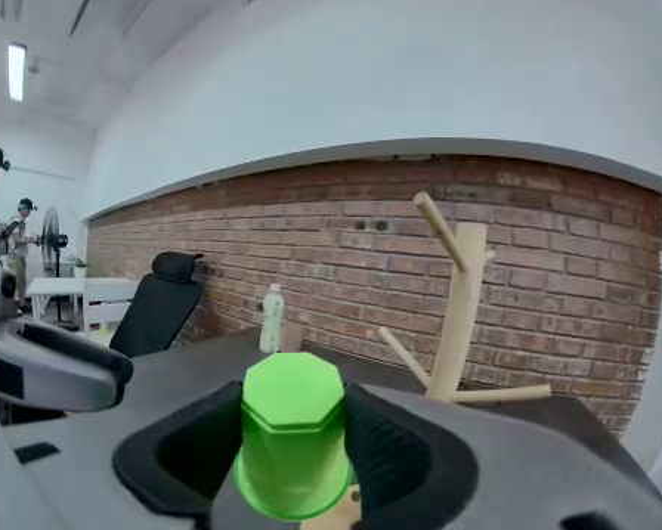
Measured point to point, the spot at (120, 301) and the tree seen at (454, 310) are 145.0 cm apart.
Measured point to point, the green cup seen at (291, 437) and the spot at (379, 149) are 74.8 cm apart.
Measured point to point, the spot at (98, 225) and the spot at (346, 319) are 369.4 cm apart.
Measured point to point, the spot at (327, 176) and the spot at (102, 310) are 131.6 cm apart.
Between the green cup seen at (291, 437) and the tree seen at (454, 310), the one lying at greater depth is the tree.
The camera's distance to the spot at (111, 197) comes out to 151.7 cm.
